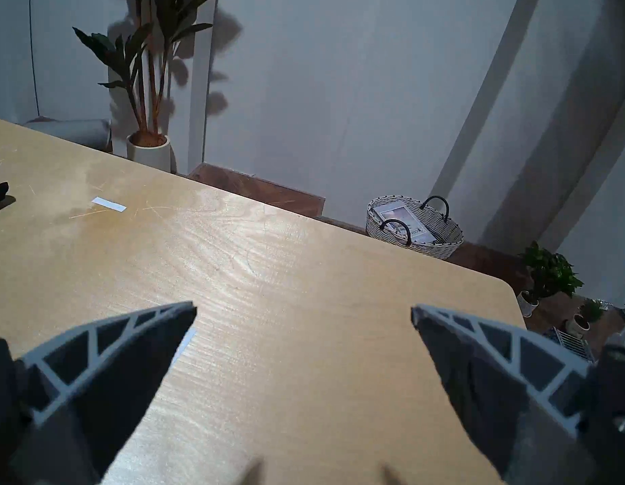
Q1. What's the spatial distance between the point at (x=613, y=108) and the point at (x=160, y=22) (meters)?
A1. approx. 2.21 metres

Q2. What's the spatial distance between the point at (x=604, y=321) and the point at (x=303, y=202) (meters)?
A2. approx. 1.90 metres

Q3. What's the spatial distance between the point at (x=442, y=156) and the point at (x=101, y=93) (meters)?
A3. approx. 1.98 metres

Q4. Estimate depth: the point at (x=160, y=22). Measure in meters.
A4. approx. 1.24 metres

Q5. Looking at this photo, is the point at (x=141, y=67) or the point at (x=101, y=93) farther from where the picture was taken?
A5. the point at (x=101, y=93)

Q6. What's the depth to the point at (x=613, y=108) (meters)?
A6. approx. 1.38 metres

